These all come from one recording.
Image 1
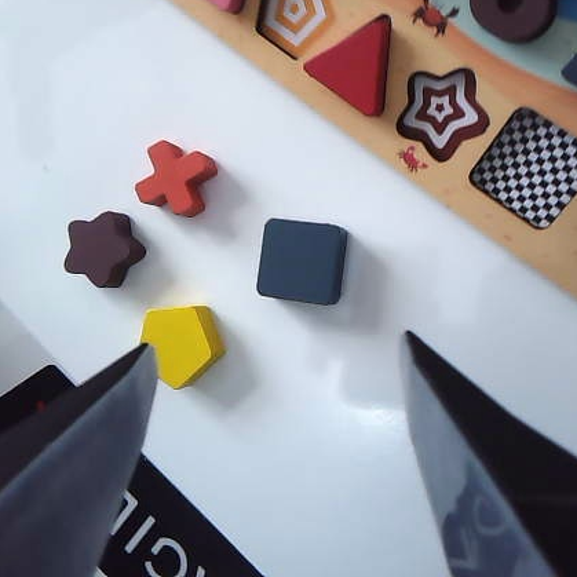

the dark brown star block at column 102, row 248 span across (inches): 1.3
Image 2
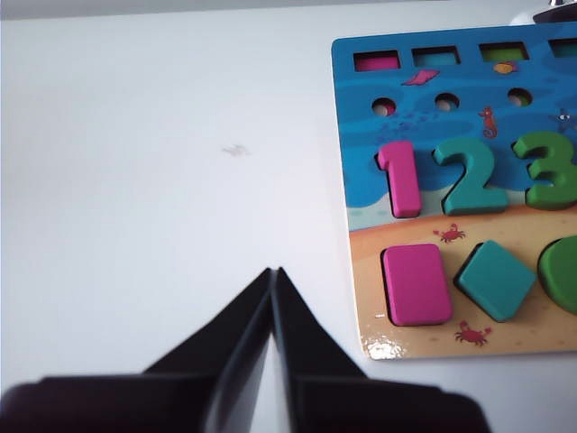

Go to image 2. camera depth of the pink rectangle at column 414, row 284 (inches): 7.1
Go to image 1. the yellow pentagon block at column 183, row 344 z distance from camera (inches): 10.5
